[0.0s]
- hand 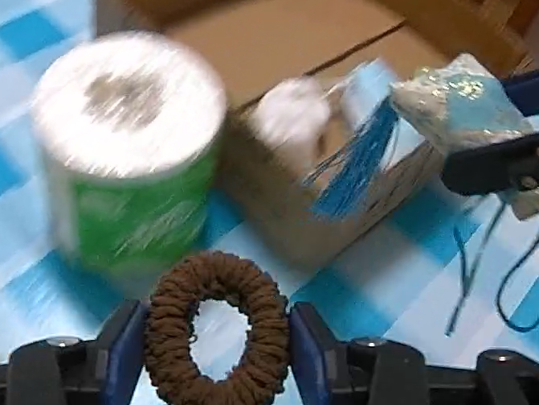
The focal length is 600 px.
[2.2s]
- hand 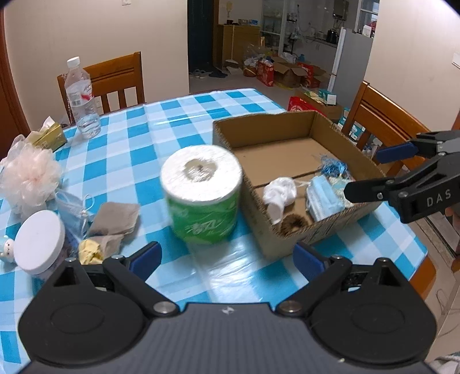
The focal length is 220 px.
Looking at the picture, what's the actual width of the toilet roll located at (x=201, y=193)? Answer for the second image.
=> 85 millimeters
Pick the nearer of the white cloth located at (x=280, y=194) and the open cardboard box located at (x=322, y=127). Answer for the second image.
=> the white cloth
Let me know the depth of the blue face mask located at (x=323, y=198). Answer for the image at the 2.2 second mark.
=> 306 millimeters
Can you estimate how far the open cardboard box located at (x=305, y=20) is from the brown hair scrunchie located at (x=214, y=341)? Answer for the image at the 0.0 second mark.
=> 301 millimeters
